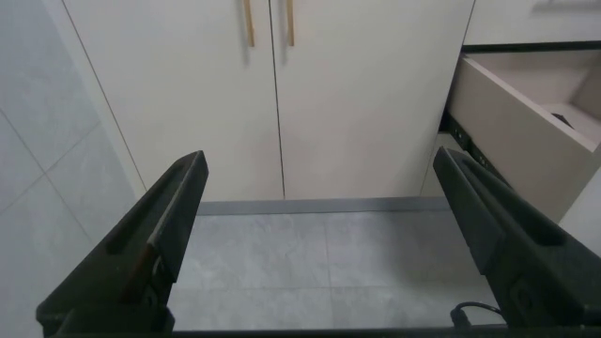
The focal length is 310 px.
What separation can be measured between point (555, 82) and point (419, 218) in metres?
0.525

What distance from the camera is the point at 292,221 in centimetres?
103.0

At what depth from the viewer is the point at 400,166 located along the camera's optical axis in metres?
0.877

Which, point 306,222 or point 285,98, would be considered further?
point 306,222

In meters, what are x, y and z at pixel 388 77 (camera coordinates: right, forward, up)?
(0.206, 0.707, 0.224)

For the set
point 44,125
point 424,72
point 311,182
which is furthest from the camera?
point 311,182

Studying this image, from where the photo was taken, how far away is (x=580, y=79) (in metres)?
0.734

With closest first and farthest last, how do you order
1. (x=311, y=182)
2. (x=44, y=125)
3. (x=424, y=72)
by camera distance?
(x=44, y=125) → (x=424, y=72) → (x=311, y=182)

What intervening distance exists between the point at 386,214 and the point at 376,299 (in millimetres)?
323

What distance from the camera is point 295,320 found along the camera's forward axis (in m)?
0.756

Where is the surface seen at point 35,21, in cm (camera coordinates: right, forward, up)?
(-49.3, 56.2, 28.5)

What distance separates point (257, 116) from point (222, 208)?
1.312 feet

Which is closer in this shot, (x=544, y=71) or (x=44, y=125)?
(x=44, y=125)

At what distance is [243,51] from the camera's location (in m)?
0.660

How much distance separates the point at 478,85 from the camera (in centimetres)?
64.2

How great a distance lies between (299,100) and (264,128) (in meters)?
0.116

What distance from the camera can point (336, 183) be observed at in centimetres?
91.4

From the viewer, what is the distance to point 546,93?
753 mm

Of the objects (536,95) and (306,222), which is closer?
(536,95)

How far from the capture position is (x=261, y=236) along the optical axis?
0.977 meters

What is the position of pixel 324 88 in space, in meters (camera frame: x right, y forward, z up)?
(0.059, 0.721, 0.201)

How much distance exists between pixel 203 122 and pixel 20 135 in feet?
1.147

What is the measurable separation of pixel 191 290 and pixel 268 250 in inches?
9.49
